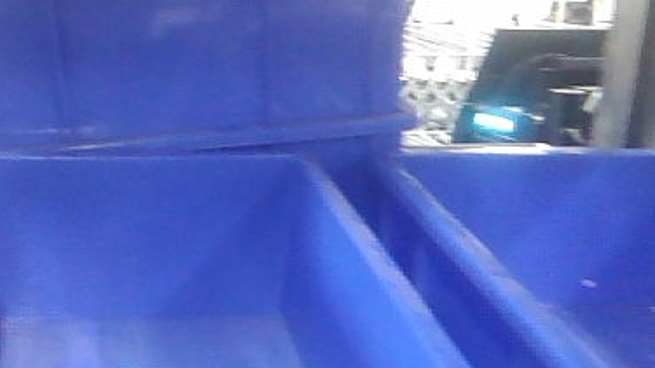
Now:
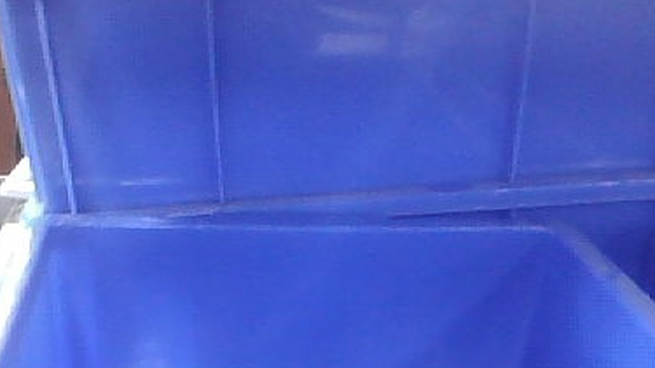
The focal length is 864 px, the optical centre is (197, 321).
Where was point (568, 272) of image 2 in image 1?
[303, 182]
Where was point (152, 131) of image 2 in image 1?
[18, 92]
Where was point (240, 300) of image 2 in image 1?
[89, 213]
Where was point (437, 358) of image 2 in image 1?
[231, 251]
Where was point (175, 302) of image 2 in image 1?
[42, 216]
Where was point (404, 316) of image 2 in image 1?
[205, 221]
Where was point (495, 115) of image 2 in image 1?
[255, 78]
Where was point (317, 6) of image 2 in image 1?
[126, 3]
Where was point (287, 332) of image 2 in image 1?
[125, 236]
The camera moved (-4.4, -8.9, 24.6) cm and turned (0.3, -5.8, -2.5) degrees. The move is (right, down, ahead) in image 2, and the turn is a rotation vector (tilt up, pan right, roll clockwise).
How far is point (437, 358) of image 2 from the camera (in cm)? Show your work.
Same point in image 1: (231, 251)
Lens distortion: small
Without the rotation = (231, 251) rotated by (-0.3, 5.8, 2.5) degrees = (322, 258)
Parallax in x = 322 - 437 = -115 px
Pixels from centre = 322 - 197 = 125 px
Depth = (focal length · move right - pixels from centre · move ahead) / parallax = (864 · (-4.4) - 125 · 24.6) / (-115) = (-3801.6 - 3075) / (-115) = -6876.6 / (-115) = 59.8 cm
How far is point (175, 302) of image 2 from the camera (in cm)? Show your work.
Same point in image 1: (42, 216)
Lens distortion: small
Without the rotation = (42, 216) rotated by (-0.3, 5.8, 2.5) degrees = (136, 217)
Parallax in y = 217 - 302 = -85 px
Pixels from centre = 217 - 321 = -104 px
Depth = (focal length · move down - pixels from centre · move ahead) / parallax = (864 · (-8.9) - (-104) · 24.6) / (-85) = (-7689.6 - (-2558.4)) / (-85) = -5131.2 / (-85) = 60.4 cm
